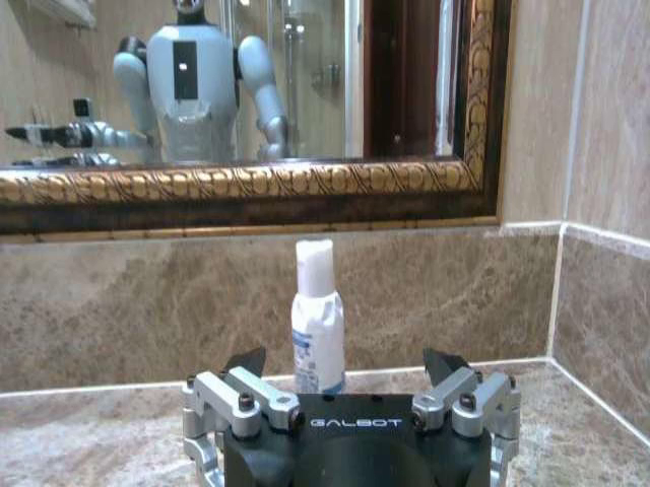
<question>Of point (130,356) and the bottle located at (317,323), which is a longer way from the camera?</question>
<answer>Point (130,356)</answer>
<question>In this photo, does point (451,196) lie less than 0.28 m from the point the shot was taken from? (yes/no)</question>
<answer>No</answer>
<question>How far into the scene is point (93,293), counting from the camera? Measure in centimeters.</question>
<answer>Approximately 34.6 cm</answer>
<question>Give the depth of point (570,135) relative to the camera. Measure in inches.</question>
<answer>Approximately 14.6 in</answer>
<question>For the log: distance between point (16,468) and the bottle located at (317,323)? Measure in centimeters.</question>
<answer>Approximately 27.2 cm</answer>
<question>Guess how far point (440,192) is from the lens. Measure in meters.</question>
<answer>Approximately 0.349 m</answer>
